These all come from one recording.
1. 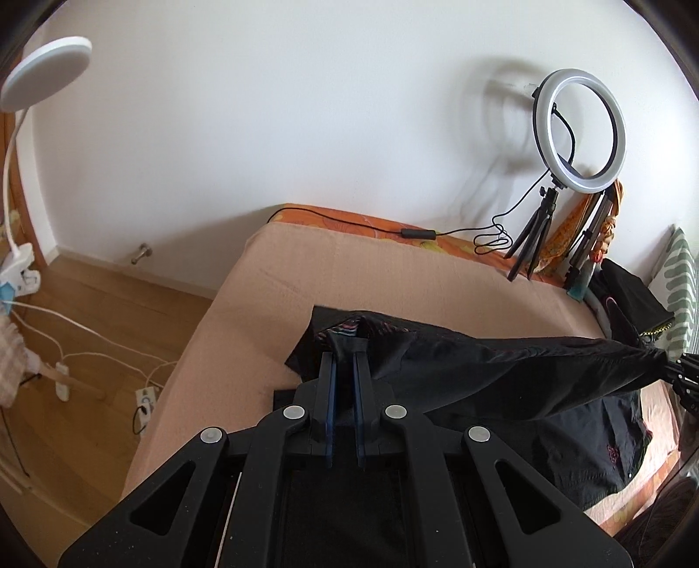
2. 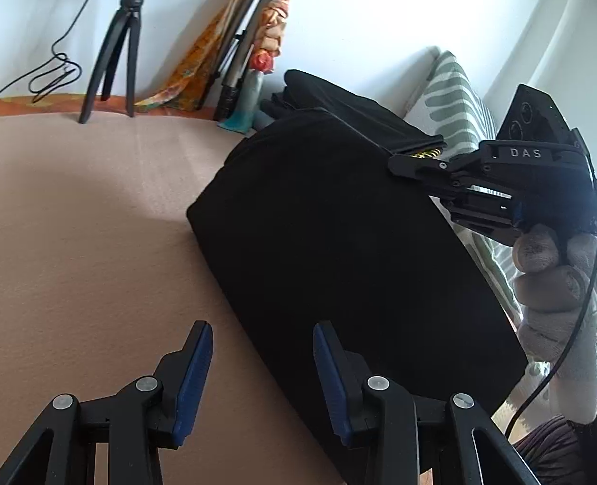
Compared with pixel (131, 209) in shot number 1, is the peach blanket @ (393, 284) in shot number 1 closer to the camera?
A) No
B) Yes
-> B
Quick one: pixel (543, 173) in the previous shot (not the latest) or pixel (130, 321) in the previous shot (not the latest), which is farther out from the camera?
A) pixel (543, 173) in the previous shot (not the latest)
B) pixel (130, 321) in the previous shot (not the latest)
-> B
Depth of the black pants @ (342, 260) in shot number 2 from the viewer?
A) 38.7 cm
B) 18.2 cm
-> B
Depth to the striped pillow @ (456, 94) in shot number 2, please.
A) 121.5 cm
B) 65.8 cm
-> B
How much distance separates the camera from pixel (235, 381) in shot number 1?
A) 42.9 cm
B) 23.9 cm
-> B
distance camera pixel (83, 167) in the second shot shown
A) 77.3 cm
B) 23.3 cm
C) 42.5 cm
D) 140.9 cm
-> B
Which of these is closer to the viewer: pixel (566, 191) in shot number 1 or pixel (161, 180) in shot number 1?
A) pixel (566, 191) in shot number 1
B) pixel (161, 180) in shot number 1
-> A
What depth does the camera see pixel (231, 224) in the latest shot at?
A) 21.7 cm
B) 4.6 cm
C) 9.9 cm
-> A
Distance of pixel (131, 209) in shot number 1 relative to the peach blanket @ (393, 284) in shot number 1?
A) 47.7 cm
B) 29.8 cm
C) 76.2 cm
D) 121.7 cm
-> C
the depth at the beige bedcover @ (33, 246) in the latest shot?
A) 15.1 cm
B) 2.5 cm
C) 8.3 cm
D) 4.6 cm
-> A
